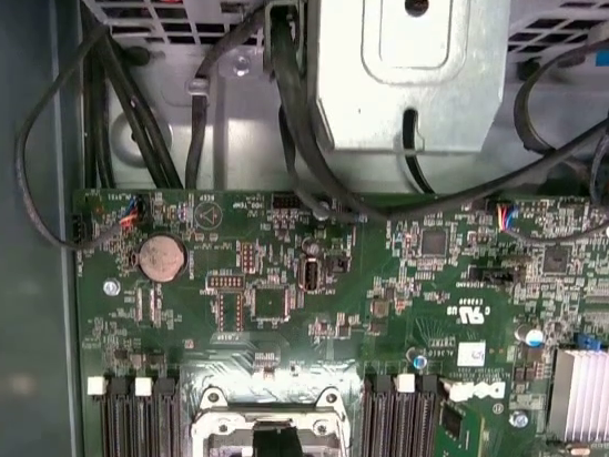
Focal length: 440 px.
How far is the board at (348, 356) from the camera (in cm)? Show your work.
Physical size ~ 22.5 cm
Edge pixels: (80, 352), (552, 360)
Apparent size = sqrt((552 - 80)**2 + (360 - 352)**2) = 472 px
Distance from the camera = focal length * physical size / apparent size = 440 * 22.5 / 472 = 21.0 cm
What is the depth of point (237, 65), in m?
0.20
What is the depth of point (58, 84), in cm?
16.2
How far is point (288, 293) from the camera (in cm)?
20.2
